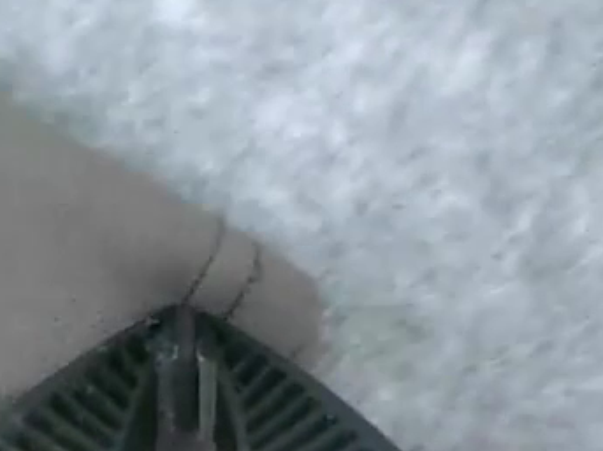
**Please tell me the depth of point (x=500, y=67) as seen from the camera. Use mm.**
Roughly 127 millimeters from the viewpoint.

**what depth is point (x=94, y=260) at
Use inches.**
Estimated at 4.4 inches.

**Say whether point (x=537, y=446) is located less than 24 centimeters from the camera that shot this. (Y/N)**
Y

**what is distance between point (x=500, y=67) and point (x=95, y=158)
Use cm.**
Close to 6.5 centimeters.

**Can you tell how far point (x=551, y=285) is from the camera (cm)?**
Point (x=551, y=285) sits about 14.1 centimeters away.

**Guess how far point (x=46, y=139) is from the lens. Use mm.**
Its depth is about 106 millimeters.

